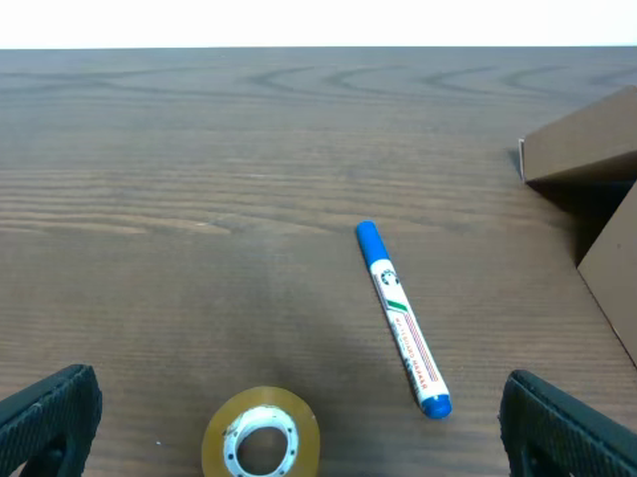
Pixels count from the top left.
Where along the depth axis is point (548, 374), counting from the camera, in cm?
25.0 cm
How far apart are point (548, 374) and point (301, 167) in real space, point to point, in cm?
24.0 cm
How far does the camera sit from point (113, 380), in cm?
23.7 cm
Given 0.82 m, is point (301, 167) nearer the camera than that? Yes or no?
yes
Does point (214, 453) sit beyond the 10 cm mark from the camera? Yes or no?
yes
